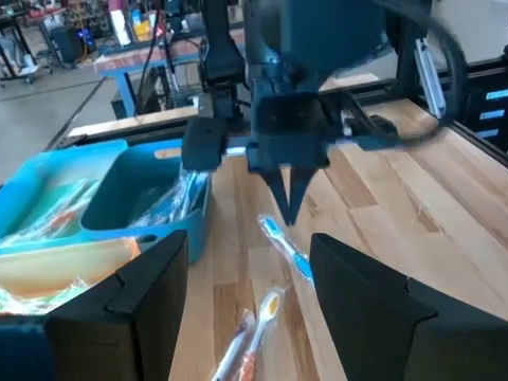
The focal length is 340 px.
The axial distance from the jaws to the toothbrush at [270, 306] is 7.5 in.
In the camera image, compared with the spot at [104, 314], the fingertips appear higher.
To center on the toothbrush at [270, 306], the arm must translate right.
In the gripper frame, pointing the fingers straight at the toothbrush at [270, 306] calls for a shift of 1.6 in to the right and 6.7 in down.
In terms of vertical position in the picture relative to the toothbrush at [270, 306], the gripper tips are further up.
